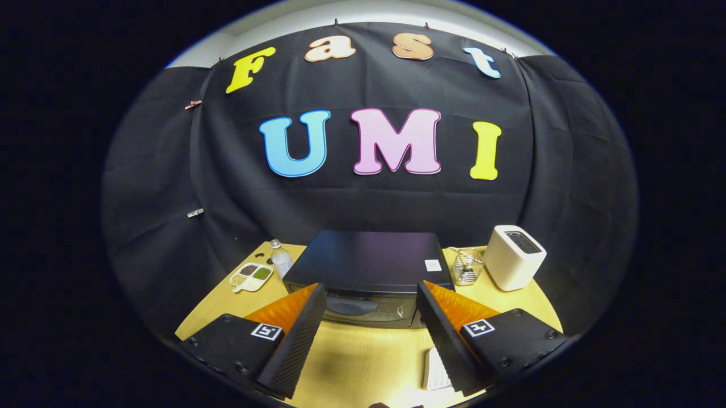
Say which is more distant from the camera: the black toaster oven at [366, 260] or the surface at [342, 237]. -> The surface at [342, 237] is farther.
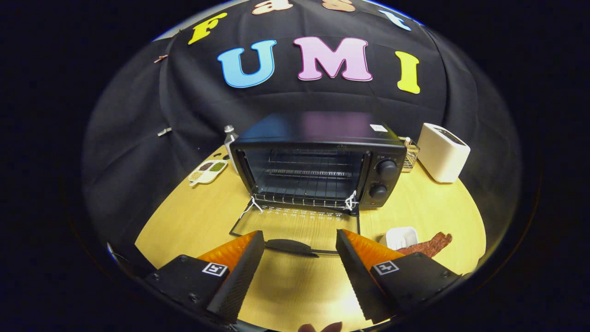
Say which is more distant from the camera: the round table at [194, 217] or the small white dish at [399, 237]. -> The round table is farther.
